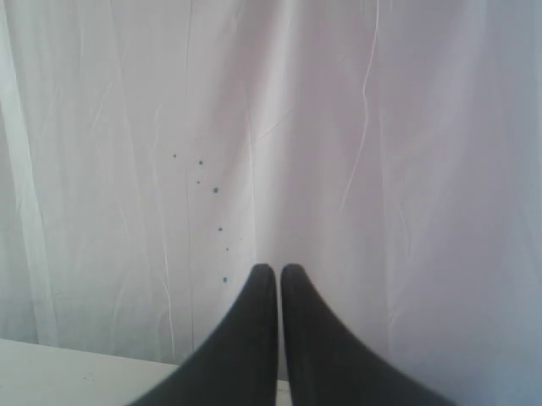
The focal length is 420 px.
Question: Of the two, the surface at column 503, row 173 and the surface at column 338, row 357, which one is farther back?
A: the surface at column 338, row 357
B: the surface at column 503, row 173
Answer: B

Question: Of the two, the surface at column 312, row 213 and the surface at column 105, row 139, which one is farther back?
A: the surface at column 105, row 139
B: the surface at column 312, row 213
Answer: A

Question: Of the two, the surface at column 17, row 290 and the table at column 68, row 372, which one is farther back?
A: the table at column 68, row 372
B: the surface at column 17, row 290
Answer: B

